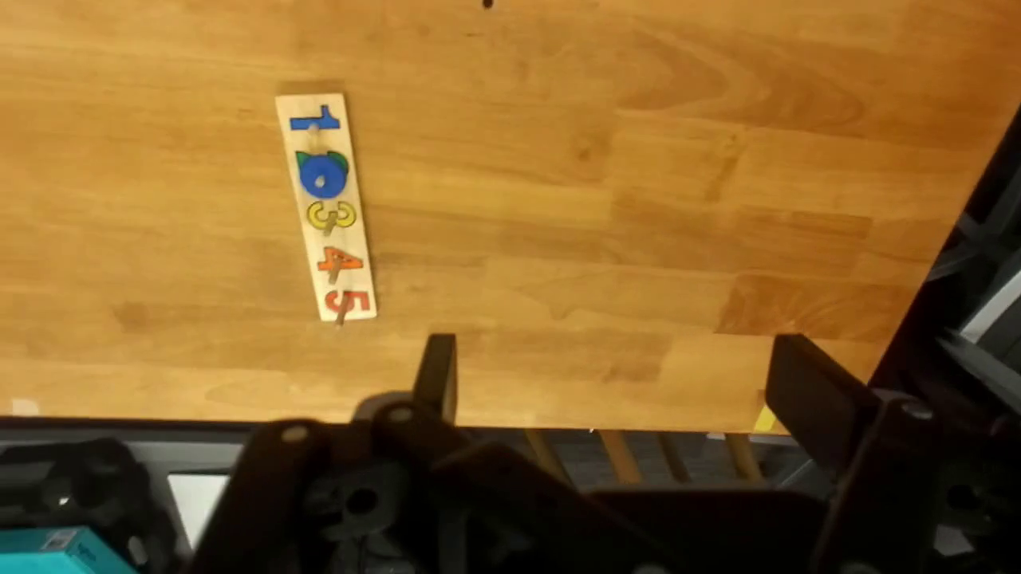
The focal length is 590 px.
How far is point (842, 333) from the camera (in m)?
0.672
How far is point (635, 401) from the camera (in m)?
0.692
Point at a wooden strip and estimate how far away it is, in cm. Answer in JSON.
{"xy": [309, 114], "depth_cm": 48.7}
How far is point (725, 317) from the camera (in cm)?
64.3
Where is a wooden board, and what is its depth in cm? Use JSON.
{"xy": [668, 176], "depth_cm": 55.3}
